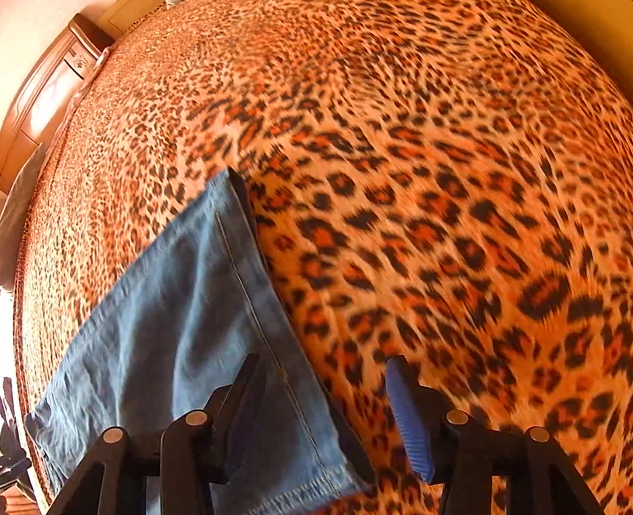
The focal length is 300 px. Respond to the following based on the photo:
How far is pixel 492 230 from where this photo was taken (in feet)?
0.42

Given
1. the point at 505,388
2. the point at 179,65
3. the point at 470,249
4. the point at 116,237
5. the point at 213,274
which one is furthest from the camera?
the point at 179,65

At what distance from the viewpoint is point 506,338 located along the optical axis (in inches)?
4.35

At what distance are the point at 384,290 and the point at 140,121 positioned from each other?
361mm

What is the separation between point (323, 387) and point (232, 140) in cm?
18.6

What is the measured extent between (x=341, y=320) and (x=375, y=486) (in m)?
0.09

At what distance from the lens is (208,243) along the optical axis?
172 mm

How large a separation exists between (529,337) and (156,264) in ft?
0.77

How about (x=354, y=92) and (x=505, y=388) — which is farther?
(x=354, y=92)

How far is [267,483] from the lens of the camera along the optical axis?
0.12m

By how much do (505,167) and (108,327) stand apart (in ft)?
1.03

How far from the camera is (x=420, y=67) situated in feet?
0.56

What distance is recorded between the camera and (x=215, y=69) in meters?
0.27

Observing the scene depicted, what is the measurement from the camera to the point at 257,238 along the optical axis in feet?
0.55

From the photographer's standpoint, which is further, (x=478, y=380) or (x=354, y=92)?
(x=354, y=92)

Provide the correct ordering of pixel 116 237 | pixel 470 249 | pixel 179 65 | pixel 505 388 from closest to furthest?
pixel 505 388 < pixel 470 249 < pixel 116 237 < pixel 179 65

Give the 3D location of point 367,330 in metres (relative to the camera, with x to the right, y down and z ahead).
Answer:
(0.024, 0.034, 0.135)

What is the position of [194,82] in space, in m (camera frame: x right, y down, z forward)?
(-0.140, -0.204, 0.277)

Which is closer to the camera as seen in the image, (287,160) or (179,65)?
(287,160)

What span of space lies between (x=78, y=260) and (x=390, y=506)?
0.40m

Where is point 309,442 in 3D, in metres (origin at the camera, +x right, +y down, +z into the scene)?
(-0.004, 0.089, 0.123)

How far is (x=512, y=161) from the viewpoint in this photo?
0.13m

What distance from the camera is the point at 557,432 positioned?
86mm
